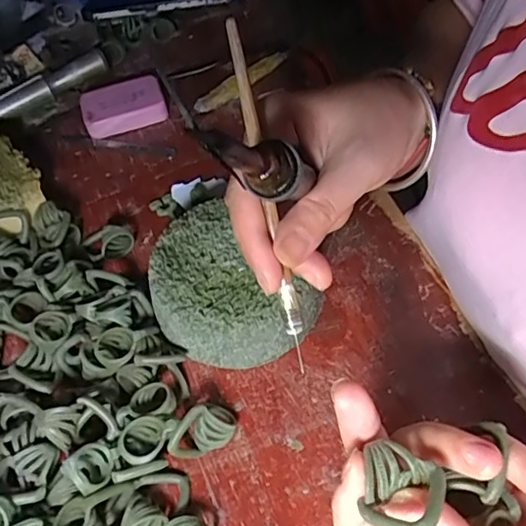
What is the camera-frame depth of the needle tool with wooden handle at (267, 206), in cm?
24.4
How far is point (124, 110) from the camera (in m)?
0.47
